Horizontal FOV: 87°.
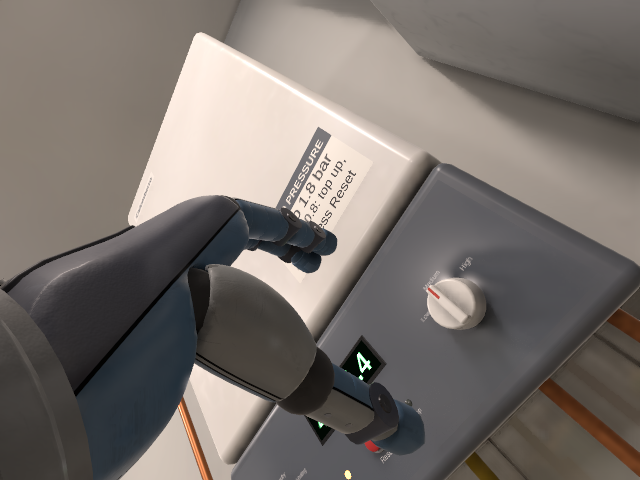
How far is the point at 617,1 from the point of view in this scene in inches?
9.91

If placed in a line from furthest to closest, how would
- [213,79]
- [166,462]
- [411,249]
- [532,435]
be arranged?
1. [166,462]
2. [213,79]
3. [532,435]
4. [411,249]

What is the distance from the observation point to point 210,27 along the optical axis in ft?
3.71

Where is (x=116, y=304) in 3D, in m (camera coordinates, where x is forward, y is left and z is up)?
(0.060, 0.037, -0.012)

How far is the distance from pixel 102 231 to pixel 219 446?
1.21 m

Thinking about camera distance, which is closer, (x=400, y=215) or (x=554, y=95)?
(x=400, y=215)

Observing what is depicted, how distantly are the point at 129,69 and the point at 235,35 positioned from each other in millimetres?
360

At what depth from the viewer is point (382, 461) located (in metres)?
0.26

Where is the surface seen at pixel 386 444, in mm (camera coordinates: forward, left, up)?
(106, -21, -65)

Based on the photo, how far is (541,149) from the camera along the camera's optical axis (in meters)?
0.47

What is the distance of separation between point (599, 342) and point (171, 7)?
4.356 ft

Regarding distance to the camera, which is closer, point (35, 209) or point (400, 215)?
point (400, 215)

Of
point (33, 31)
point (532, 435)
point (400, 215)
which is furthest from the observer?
point (33, 31)

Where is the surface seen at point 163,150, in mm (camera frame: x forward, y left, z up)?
(638, 298, 171)

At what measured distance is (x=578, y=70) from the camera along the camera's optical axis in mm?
370

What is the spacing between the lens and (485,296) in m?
0.23

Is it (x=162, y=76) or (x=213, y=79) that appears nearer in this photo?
(x=213, y=79)

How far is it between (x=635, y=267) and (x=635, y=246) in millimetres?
294

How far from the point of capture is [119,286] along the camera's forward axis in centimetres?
6.3

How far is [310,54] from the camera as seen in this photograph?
848mm

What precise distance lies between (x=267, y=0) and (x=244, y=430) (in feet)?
3.75

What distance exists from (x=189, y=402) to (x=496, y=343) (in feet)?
3.46

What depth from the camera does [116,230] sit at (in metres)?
1.34
